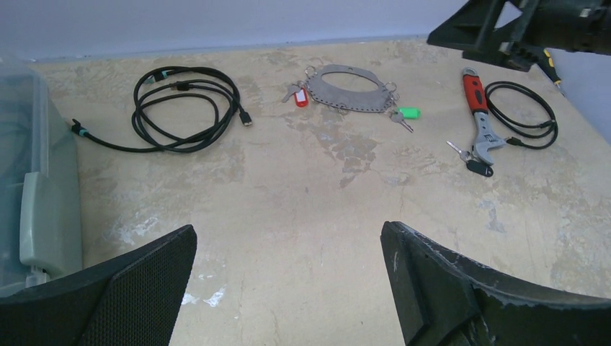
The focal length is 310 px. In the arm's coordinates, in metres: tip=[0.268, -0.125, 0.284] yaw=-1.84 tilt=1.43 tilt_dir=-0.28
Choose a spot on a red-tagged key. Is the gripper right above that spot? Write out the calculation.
Red-tagged key: at (300, 95)
Spot straight below the gripper: (275, 318)
Offset right in the picture ≈ 0.020 m
Offset up in the picture ≈ 0.370 m
Picture right, in the arm's axes = (cos(yaw), sin(yaw)) = (cos(-1.84), sin(-1.84)) = (-0.266, -0.964)
Picture up, in the arm's axes = (-sin(yaw), cos(yaw)) = (0.964, -0.266)
Move = offset right × picture right + offset up × picture up = 0.020 × (-0.266, -0.964) + 0.370 × (0.964, -0.266) = (0.351, -0.118) m
New position = tip + move = (0.268, -0.125) + (0.351, -0.118) = (0.619, -0.243) m
Length of the move = √(0.351² + (-0.118)²) = 0.370 m
Lined up (within 0.02 m)? 0.370 ≥ 0.02, so no
